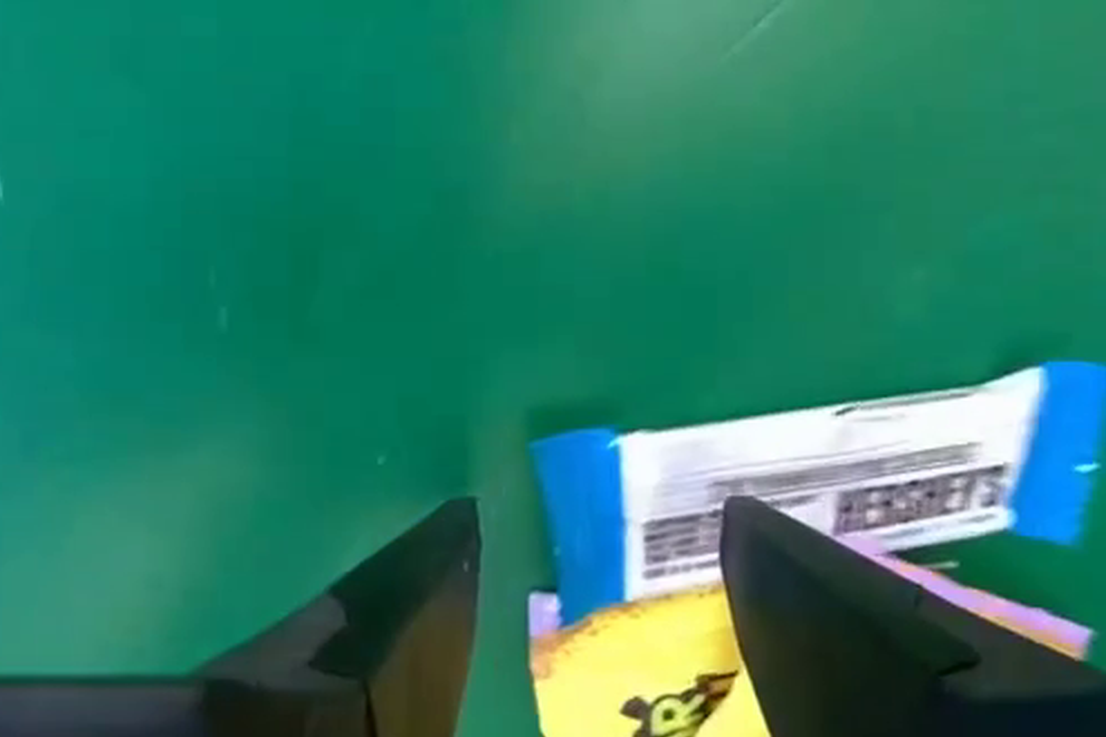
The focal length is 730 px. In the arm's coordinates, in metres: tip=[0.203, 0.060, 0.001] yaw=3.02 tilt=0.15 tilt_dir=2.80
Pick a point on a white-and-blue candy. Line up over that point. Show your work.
White-and-blue candy: at (830, 481)
Spot straight below the gripper: (604, 521)
Error right in the picture ≈ 0.037 m
Error up in the picture ≈ 0.003 m
Picture right, in the arm's axes = (cos(yaw), sin(yaw)) = (cos(3.02), sin(3.02)) = (-0.993, 0.121)
Picture up, in the arm's axes = (-sin(yaw), cos(yaw)) = (-0.121, -0.993)
Move = error right * picture right + error up * picture up = 0.037 * (-0.993, 0.121) + 0.003 * (-0.121, -0.993) = (-0.037, 0.001) m
New position = tip + move = (0.203, 0.060) + (-0.037, 0.001) = (0.166, 0.061) m
Distance to move = sqrt((-0.037)^2 + 0.001^2) = 0.037 m
Lined up already (within 0.02 m)? 0.037 >= 0.02, so no
